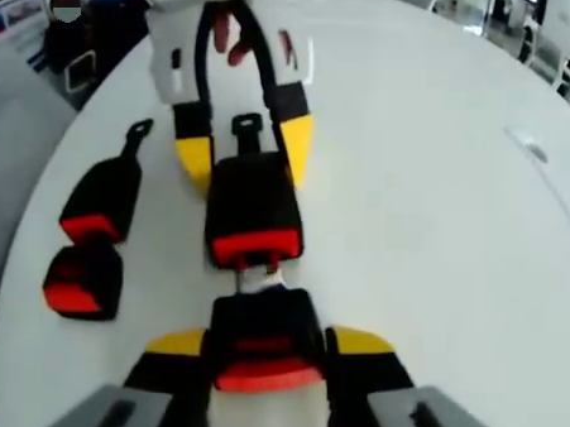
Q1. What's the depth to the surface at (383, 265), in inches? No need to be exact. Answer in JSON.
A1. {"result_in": 6}

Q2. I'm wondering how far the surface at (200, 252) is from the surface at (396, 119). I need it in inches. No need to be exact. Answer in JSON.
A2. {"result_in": 9}

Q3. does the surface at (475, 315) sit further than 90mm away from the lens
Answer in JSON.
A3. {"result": true}

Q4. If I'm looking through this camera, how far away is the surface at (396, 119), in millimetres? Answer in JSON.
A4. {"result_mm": 239}

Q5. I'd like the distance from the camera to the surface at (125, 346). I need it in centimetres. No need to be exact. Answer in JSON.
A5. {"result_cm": 12}

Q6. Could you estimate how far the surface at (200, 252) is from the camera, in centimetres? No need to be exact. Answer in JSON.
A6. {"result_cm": 16}

